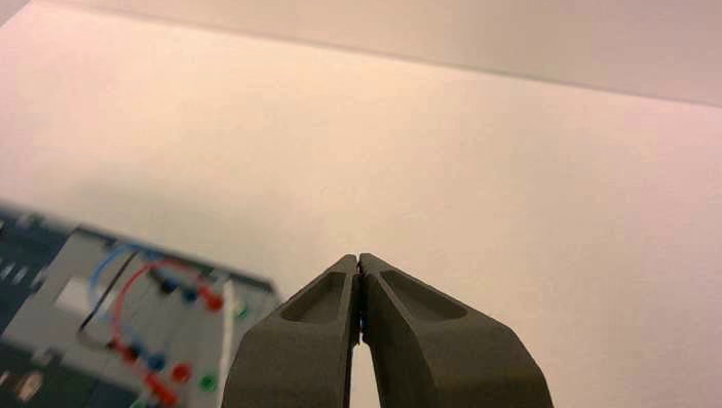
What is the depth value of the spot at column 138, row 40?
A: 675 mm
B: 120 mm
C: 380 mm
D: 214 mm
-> A
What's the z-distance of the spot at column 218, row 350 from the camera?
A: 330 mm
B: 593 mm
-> A
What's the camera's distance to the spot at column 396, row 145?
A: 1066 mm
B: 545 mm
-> B
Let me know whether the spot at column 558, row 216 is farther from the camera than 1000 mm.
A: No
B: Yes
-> A
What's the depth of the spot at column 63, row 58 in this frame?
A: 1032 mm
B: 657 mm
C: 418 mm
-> B
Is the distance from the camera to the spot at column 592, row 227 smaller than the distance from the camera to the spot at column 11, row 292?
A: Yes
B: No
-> B
